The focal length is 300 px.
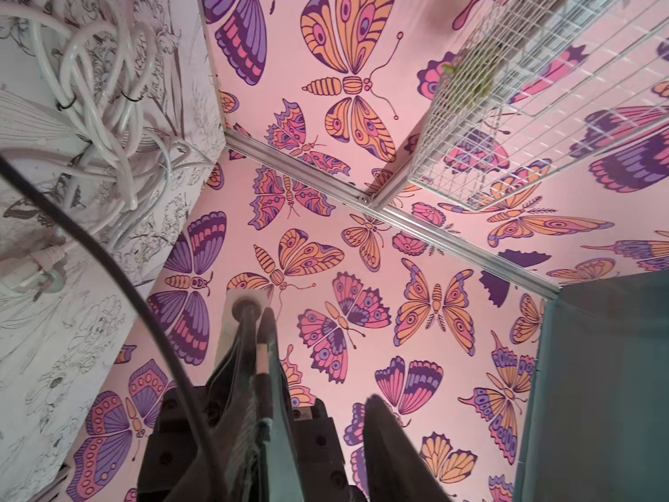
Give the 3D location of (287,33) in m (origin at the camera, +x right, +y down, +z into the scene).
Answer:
(-0.070, -0.299, 0.424)

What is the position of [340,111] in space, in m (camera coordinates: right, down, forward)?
(0.009, -0.236, 0.535)

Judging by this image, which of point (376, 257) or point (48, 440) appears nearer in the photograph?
point (48, 440)

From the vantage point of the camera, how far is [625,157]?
1.464 feet

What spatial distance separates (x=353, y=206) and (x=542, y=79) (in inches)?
17.87

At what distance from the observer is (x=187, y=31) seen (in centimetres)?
38.5

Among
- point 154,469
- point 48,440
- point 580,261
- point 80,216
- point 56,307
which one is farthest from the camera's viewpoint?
point 580,261

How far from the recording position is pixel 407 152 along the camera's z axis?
57.5 centimetres

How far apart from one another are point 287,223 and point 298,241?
50 mm

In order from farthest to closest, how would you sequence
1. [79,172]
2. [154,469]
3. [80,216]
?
1. [80,216]
2. [79,172]
3. [154,469]

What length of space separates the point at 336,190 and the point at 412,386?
18.79 inches

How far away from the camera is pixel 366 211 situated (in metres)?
0.76

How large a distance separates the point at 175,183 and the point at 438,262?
2.088ft

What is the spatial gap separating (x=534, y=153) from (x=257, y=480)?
0.56 meters

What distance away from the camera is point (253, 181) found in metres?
0.73

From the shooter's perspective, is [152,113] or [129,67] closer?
[129,67]

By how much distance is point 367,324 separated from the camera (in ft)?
2.38

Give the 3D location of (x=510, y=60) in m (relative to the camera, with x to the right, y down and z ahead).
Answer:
(0.177, -0.181, 0.313)

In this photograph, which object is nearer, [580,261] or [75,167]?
[75,167]

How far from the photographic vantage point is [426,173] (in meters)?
0.61

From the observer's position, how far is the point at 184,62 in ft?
1.33

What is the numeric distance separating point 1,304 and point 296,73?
1.549ft

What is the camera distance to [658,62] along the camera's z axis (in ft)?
1.08
